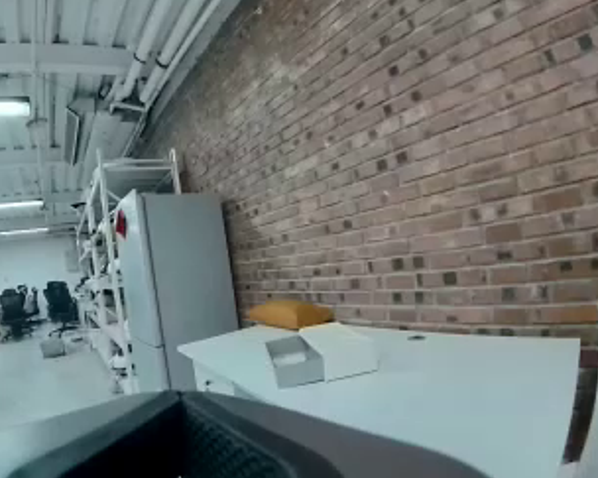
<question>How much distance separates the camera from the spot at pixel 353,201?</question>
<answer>120.9 centimetres</answer>
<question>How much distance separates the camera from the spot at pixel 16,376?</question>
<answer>214.3 centimetres</answer>
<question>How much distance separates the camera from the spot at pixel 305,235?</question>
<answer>138.9 centimetres</answer>
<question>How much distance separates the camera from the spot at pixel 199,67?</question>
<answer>184.5 centimetres</answer>
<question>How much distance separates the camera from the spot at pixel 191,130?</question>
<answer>199.9 centimetres</answer>
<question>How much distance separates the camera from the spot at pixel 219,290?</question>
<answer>163.9 centimetres</answer>
